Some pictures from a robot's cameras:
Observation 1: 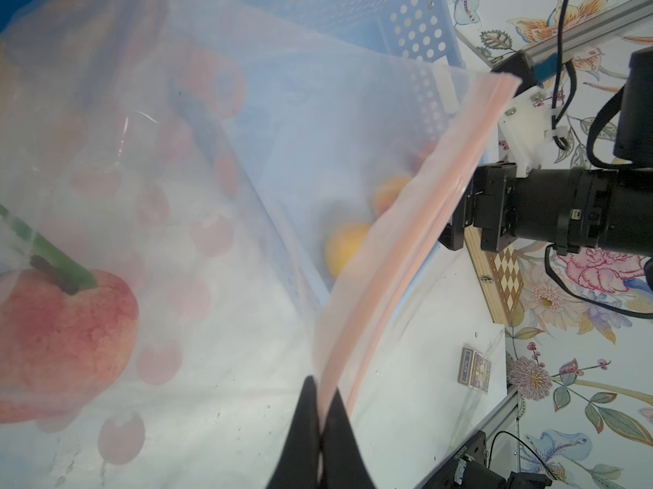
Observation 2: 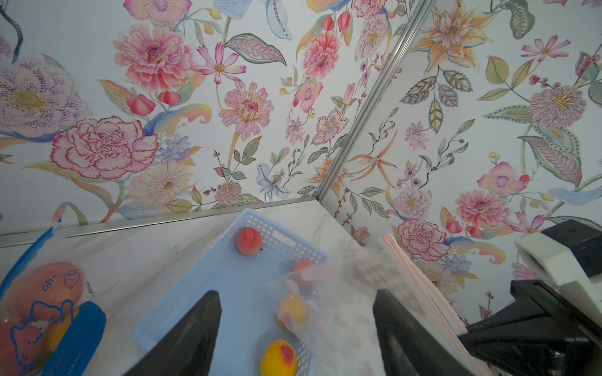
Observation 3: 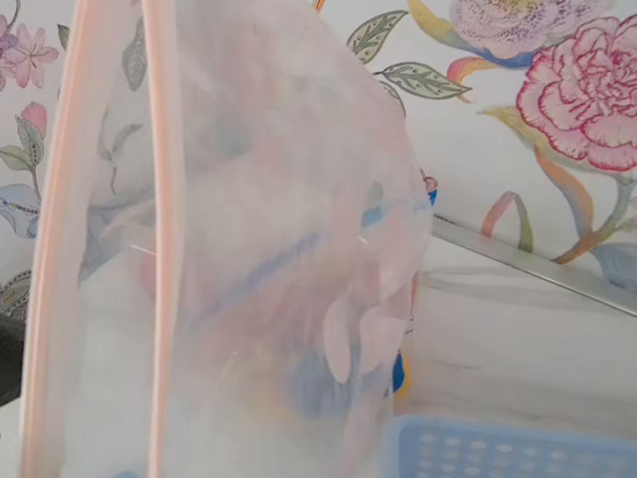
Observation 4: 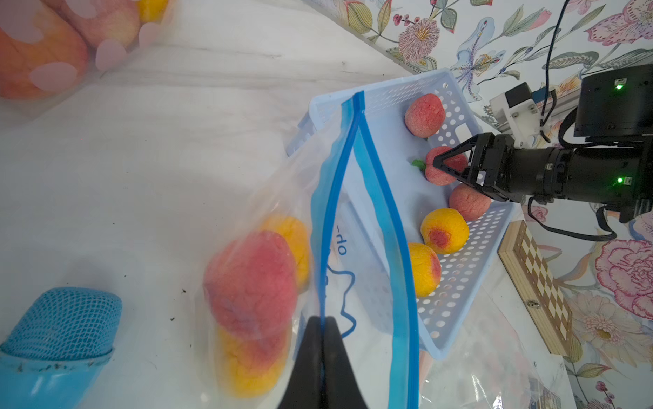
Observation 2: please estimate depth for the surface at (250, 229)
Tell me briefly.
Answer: 20.9 inches or so.
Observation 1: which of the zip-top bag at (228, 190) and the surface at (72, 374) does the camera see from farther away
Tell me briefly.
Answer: I'd go with the zip-top bag at (228, 190).
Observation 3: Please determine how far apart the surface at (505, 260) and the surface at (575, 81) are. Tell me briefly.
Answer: Close to 6.7 inches.
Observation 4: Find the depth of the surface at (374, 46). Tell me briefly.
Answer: Around 18.8 inches.
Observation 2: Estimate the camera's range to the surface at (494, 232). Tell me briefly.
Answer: Looks like 23.8 inches.
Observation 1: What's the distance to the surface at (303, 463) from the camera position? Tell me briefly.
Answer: Around 2.4 inches.
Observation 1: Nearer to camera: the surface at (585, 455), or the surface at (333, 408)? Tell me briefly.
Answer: The surface at (333, 408) is closest.
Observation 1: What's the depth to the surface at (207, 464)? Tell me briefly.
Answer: Roughly 8.8 inches from the viewpoint.
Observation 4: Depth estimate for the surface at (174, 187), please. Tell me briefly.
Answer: That's 8.0 inches.
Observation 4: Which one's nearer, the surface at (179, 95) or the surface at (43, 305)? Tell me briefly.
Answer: The surface at (43, 305) is closer to the camera.
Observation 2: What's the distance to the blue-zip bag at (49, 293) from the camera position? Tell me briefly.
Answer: Estimated at 10.2 inches.
